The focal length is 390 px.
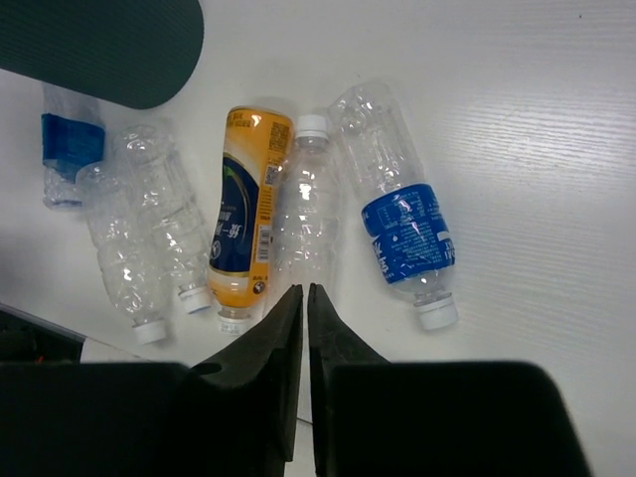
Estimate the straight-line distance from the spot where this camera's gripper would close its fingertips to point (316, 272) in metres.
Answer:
0.223

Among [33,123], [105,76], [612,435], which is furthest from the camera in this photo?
[33,123]

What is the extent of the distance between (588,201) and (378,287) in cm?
18.6

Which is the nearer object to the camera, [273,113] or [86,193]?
[273,113]

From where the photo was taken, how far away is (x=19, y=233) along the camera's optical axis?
0.567 m

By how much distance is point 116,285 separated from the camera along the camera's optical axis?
421 millimetres

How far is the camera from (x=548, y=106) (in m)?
0.321

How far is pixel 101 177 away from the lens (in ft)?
1.455

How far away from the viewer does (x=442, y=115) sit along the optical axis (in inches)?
13.85

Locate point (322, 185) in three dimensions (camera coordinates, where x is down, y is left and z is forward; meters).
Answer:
(-0.051, -0.002, 0.361)

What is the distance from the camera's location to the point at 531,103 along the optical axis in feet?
1.069

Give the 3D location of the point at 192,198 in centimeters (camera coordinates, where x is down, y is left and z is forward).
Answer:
(-4.9, 14.5, 44.6)

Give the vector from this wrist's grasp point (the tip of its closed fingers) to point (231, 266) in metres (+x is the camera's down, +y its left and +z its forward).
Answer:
(0.004, 0.076, 0.209)

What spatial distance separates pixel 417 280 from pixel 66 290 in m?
0.477

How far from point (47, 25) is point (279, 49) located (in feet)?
0.677

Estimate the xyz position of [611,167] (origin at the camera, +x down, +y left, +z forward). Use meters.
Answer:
(-0.058, -0.228, 0.304)

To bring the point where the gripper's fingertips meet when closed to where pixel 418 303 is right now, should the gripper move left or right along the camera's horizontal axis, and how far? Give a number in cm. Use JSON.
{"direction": "right", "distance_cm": 8.6}

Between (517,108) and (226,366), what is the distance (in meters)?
0.343

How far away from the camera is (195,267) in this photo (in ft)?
1.369

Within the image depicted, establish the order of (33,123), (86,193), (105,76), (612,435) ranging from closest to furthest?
(612,435), (105,76), (86,193), (33,123)

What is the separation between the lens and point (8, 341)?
0.498 meters

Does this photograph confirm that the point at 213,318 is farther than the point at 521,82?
Yes

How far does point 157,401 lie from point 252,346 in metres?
0.057

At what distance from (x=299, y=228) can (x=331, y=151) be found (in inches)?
3.00

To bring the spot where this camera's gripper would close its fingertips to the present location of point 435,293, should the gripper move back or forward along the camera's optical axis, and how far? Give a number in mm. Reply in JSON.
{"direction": "forward", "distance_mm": 165}

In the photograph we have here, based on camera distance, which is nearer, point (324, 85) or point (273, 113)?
point (273, 113)

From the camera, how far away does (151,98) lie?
456 millimetres
